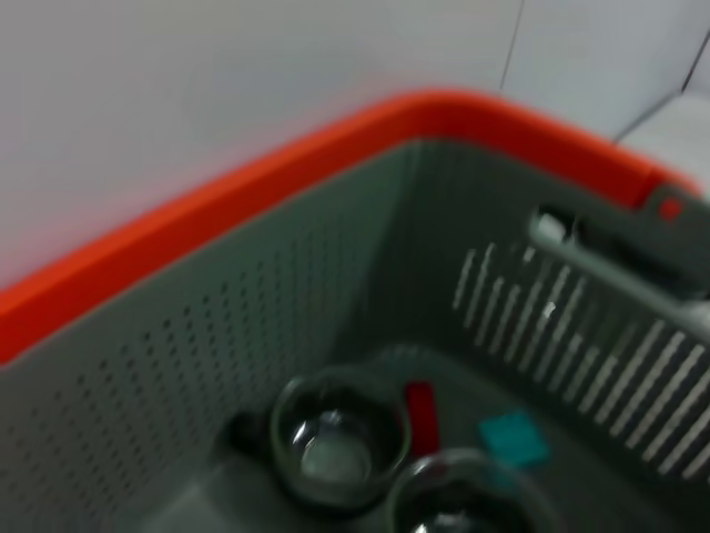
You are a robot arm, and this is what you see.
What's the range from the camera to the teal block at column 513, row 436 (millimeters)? About 397 mm.
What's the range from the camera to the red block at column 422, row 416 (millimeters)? About 402 mm.
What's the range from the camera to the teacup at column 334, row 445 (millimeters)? About 396 mm.
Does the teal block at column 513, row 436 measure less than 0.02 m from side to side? No.
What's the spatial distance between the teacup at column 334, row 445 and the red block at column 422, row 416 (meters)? About 0.054 m.
